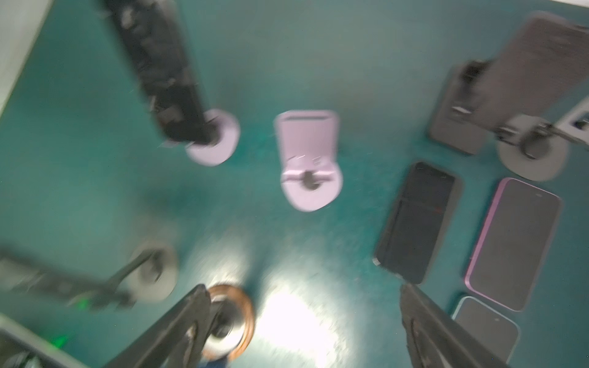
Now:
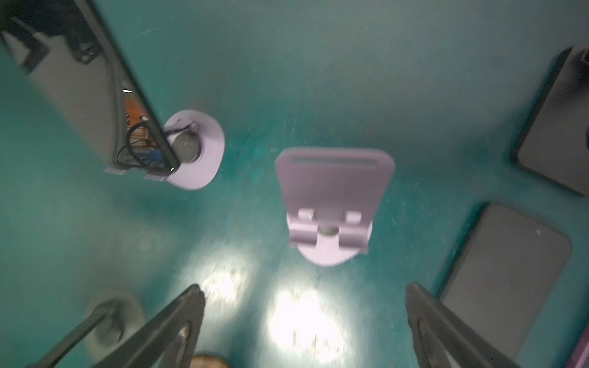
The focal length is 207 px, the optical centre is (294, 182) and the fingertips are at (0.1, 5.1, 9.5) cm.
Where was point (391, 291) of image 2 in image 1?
[355, 224]
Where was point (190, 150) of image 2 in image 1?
[215, 135]
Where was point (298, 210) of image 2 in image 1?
[289, 160]
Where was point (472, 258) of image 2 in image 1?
[406, 197]
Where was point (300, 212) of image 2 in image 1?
[291, 161]
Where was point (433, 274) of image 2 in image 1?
[382, 211]
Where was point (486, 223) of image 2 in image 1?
[414, 175]
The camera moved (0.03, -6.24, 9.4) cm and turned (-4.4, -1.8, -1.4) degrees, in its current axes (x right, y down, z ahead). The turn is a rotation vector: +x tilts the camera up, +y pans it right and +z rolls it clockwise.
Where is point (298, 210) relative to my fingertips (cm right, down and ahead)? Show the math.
Same point in image 1: (289, 160)
Lens distortion: small
Corrected for the turn = (289, 160) rotated by (4.4, 1.8, 1.4) degrees = (296, 144)
Parallax in y = 144 - 210 = -66 px
Pixels from centre = 144 - 182 = -38 px
Depth = (focal length · move down - pixels from centre · move ahead) / parallax = (207 · (-6.24) - (-38) · 9.4) / (-66) = (-1291.68 - (-357.2)) / (-66) = -934.48 / (-66) = 14.2 cm
Right of the camera = (x - centre x) · depth / focal length = (298 - 294) · 14.2 / 207 = 0.3 cm
Down from the camera = (y - centre y) · depth / focal length = (210 - 182) · 14.2 / 207 = 1.9 cm
Offset = (right, down, depth) - fingertips = (0.3, 1.9, 14.2) - (0.1, 5.1, 9.5) = (0.2, -3.2, 4.7) cm
Between the fingers? no
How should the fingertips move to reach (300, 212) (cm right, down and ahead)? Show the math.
Same point in image 1: (291, 161)
Lens distortion: small
Corrected for the turn = (291, 161) rotated by (4.4, 1.8, 1.4) degrees = (298, 145)
Parallax in y = 145 - 212 = -67 px
Pixels from centre = 145 - 182 = -37 px
Depth = (focal length · move down - pixels from centre · move ahead) / parallax = (207 · (-6.24) - (-37) · 9.4) / (-67) = (-1291.68 - (-347.8)) / (-67) = -943.88 / (-67) = 14.1 cm
Right of the camera = (x - centre x) · depth / focal length = (300 - 294) · 14.1 / 207 = 0.4 cm
Down from the camera = (y - centre y) · depth / focal length = (212 - 182) · 14.1 / 207 = 2.0 cm
Offset = (right, down, depth) - fingertips = (0.4, 2.0, 14.1) - (0.1, 5.1, 9.5) = (0.3, -3.1, 4.6) cm
Between the fingers? no
